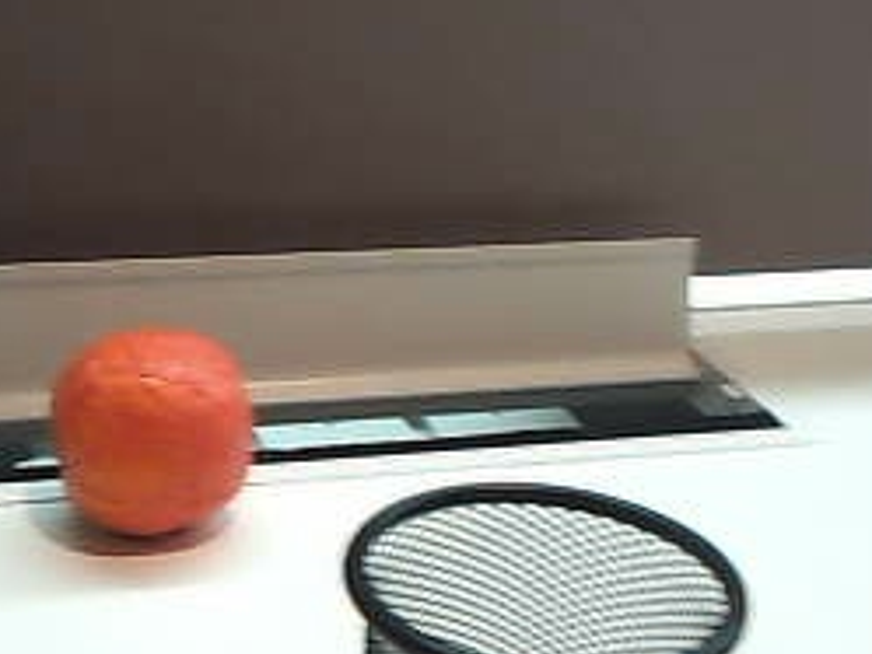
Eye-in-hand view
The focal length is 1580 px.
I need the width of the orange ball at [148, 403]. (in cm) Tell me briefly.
Somewhere near 6.6 centimetres.
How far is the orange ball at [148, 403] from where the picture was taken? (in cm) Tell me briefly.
52.6 centimetres, roughly.
